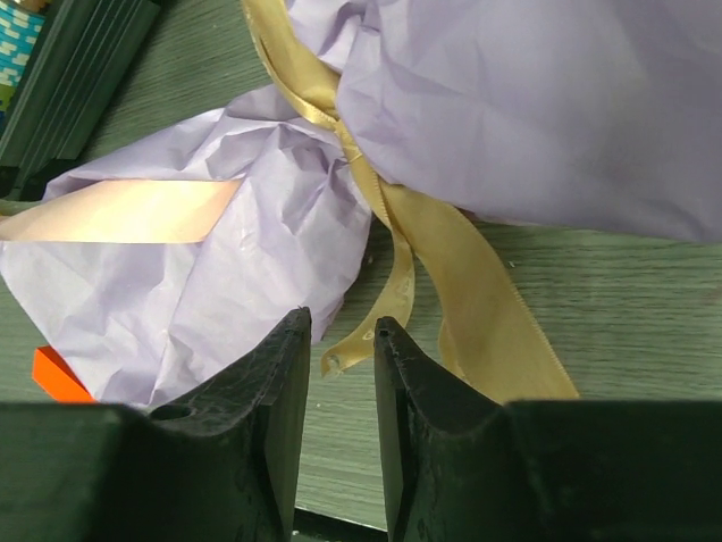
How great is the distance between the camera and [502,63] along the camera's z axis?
0.326 feet

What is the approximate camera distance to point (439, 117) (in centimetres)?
11.8

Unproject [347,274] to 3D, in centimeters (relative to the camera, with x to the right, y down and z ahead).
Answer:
(-0.5, 0.1, 17.3)

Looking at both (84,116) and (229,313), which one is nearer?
(229,313)

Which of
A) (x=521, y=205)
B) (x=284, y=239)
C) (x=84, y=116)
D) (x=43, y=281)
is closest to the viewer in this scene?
(x=521, y=205)

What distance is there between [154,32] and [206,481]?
11.20 inches

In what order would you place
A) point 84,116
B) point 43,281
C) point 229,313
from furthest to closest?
point 84,116, point 43,281, point 229,313

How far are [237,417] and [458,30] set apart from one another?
0.293ft

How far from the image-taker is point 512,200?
0.11 m

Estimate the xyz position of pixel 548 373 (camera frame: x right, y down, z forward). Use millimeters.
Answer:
(55, 30, 144)

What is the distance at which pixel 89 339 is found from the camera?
0.775 ft

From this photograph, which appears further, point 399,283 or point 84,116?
point 84,116

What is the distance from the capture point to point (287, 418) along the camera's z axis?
0.347 ft

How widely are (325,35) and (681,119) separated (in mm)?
100

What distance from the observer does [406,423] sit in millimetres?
77

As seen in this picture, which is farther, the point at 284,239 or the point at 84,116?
the point at 84,116

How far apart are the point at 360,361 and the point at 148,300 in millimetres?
101

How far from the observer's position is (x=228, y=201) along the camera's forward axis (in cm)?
17.7

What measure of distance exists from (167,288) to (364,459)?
12.1cm

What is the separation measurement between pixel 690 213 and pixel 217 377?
0.288ft

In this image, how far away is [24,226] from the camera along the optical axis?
0.20m

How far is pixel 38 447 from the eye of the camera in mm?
32

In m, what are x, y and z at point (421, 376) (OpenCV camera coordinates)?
(0.012, 0.021, 0.097)
